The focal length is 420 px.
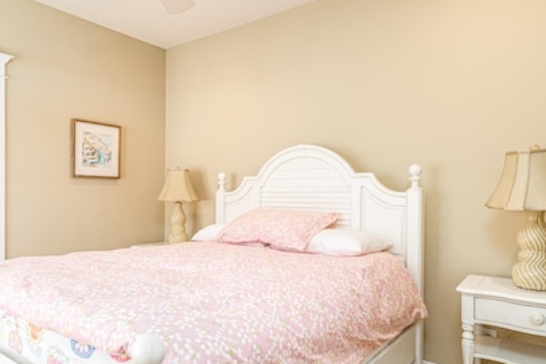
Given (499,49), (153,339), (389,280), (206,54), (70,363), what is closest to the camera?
(153,339)

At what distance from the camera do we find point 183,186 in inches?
141

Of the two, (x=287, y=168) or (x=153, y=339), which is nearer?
(x=153, y=339)

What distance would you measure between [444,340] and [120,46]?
339 cm

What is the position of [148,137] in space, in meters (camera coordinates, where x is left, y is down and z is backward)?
(1.21, -0.43, -3.93)

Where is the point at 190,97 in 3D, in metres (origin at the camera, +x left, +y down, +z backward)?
(0.80, -0.81, -3.98)

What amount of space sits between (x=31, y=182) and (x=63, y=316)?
7.12 ft

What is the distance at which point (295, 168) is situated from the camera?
3.21 metres

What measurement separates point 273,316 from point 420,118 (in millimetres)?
1977

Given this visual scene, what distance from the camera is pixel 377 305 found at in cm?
201

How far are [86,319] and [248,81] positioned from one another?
280 centimetres

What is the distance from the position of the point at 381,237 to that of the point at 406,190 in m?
0.37

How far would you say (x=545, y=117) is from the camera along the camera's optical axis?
253 cm

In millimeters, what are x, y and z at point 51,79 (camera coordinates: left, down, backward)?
(1723, -797, -3093)

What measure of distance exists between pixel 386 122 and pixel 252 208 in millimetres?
1166

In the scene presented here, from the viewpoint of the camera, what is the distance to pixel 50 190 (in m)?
3.06

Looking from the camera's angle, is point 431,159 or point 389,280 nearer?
point 389,280

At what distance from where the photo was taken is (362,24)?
3.10m

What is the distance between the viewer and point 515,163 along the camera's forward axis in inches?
89.3

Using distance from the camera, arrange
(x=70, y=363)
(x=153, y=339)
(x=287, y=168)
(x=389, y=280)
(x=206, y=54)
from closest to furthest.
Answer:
(x=153, y=339)
(x=70, y=363)
(x=389, y=280)
(x=287, y=168)
(x=206, y=54)

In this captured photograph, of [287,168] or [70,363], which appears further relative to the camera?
[287,168]

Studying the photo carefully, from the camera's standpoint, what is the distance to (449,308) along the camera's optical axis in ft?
8.98

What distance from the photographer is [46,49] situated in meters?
3.05
